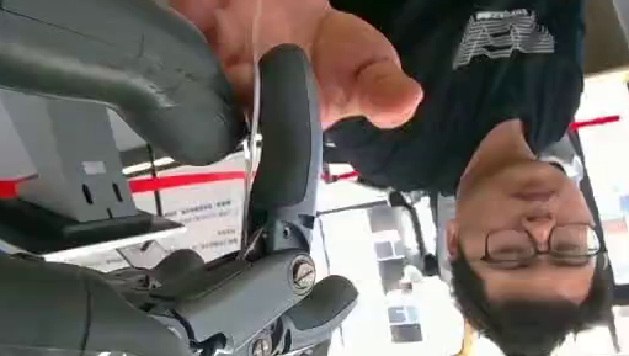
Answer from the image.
Comparing point (552, 179) and point (89, 175), the smaller distance from the camera belongs to point (552, 179).
From where the picture was taken, point (79, 155) is about 114.8 cm away.
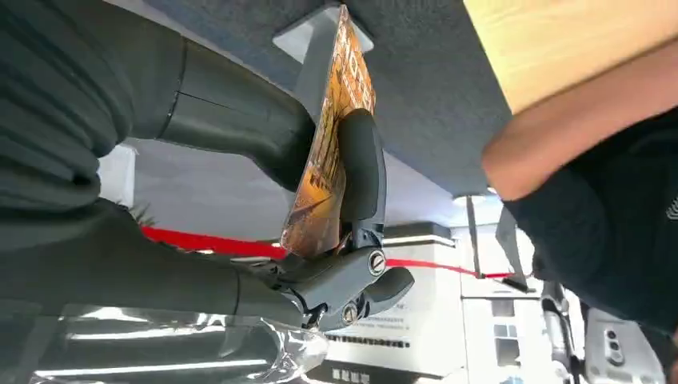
Comparing point (648, 47) and point (292, 65), the smaller distance from the camera belongs to point (648, 47).
From where the picture was taken, point (614, 24) is about 31.8 cm away.
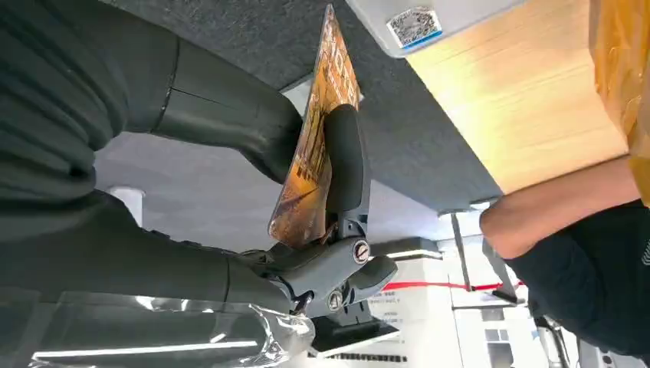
Comparing point (546, 196) and point (575, 38), the smaller distance from the camera belongs to point (575, 38).
From where the picture was taken, point (585, 353) is about 150.5 cm away.
